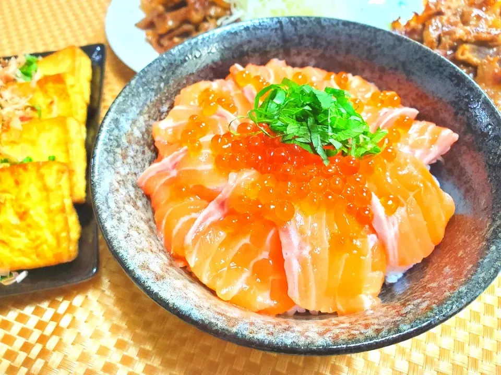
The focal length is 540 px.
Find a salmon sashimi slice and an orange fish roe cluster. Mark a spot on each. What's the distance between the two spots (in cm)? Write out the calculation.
Salmon sashimi slice: at (239, 254), depth ≈ 26.4 cm
Orange fish roe cluster: at (292, 177), depth ≈ 26.3 cm
Offset across the image ≈ 4.6 cm
Depth offset = 26.4 - 26.3 = 0.1 cm
Total distance = √(offset across the image² + depth offset²) = √(4.6² + 0.1²) = 4.6 cm
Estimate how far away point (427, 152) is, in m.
0.293
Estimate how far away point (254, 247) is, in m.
0.263
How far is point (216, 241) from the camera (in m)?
0.265
